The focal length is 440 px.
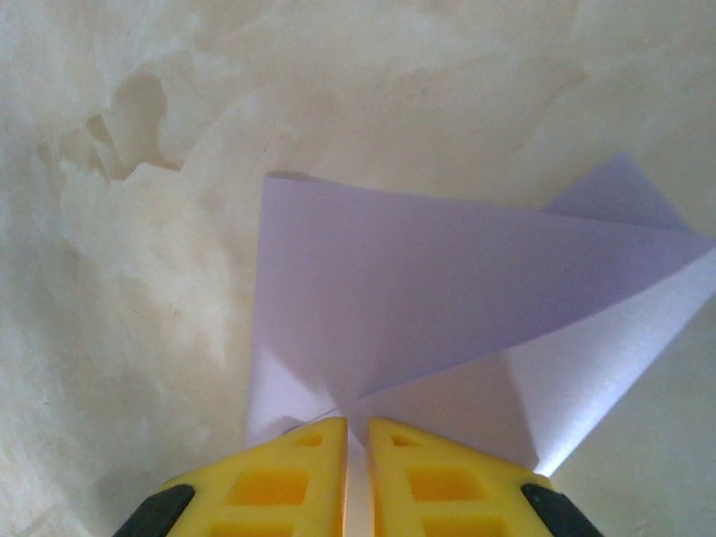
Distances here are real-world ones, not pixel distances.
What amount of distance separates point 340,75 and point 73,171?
108 millimetres

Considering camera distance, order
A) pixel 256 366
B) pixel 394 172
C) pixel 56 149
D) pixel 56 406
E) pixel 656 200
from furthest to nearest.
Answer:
pixel 56 406, pixel 56 149, pixel 256 366, pixel 394 172, pixel 656 200

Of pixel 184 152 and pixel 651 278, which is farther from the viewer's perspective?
pixel 184 152

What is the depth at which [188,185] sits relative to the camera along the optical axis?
114 millimetres

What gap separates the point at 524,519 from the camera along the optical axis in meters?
0.056

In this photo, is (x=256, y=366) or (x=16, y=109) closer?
(x=256, y=366)

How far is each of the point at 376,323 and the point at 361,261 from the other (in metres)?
0.013

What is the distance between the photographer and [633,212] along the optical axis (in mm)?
63

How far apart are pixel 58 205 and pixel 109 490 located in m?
0.108

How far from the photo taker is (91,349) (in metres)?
0.156

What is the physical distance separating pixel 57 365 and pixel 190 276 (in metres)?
0.098

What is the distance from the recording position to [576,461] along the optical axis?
0.238 ft

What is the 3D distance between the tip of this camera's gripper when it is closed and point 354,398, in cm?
0.9

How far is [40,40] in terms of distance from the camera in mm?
143

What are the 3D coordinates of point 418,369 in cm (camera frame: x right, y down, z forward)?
(1.2, 1.8, 8.4)

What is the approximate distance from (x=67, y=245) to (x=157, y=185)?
59 millimetres

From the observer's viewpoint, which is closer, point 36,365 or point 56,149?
point 56,149

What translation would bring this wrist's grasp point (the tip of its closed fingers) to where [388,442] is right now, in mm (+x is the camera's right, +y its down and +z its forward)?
(5, -6, -16)

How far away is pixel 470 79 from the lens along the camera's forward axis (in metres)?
0.072

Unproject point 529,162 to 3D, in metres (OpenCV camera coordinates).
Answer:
(0.027, -0.018, 0.070)

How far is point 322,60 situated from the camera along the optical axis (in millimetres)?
87

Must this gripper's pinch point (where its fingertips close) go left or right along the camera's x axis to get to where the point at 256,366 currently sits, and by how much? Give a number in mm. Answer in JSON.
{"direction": "left", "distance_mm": 26}

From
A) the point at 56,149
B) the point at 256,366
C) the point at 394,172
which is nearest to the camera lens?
the point at 394,172

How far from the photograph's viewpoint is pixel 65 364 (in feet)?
0.555

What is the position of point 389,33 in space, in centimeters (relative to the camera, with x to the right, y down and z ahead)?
(0.6, -4.3, 7.9)

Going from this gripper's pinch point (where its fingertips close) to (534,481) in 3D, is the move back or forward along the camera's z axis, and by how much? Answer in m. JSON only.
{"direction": "back", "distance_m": 0.029}

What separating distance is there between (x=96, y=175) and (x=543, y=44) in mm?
131
